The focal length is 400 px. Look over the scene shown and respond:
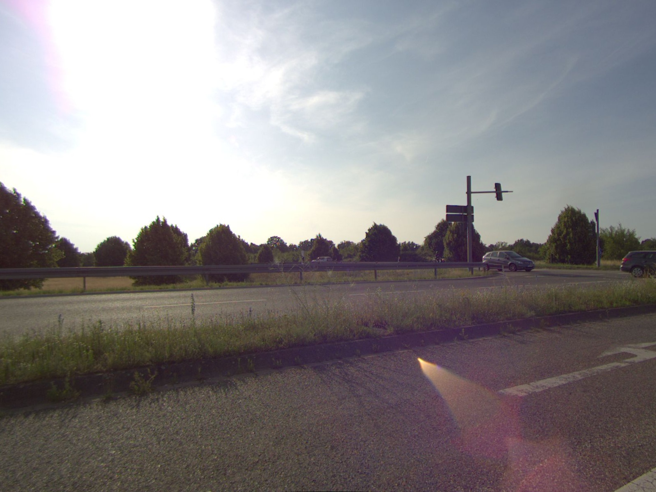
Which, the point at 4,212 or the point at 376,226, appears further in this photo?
the point at 376,226

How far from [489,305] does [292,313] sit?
425 cm

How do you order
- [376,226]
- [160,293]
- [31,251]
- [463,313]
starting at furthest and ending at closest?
[376,226], [31,251], [160,293], [463,313]

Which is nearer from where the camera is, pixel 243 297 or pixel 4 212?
pixel 243 297

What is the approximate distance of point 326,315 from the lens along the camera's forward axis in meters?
6.57

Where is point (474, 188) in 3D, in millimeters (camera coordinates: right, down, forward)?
(11875, -4467, 32539)

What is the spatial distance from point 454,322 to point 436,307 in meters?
0.66

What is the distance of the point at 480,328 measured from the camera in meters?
7.10

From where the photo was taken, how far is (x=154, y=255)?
29.4 m

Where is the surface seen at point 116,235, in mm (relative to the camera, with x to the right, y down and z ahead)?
(-41615, -1880, 79952)

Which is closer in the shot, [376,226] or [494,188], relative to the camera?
[494,188]

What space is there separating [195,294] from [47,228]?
15.1 metres

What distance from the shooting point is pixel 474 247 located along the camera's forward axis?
6016 cm

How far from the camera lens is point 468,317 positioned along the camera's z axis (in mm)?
7469

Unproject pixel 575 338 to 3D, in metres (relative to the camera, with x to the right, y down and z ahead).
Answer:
(4.13, 1.49, 6.67)

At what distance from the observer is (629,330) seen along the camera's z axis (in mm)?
7347

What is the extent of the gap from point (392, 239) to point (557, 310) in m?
63.4

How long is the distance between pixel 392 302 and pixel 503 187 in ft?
95.2

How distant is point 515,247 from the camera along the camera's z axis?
75.9 m

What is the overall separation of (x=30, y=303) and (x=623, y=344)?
39.5 ft

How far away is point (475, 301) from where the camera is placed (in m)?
8.20

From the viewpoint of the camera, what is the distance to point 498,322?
24.3ft

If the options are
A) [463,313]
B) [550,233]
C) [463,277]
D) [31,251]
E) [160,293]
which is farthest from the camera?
[550,233]
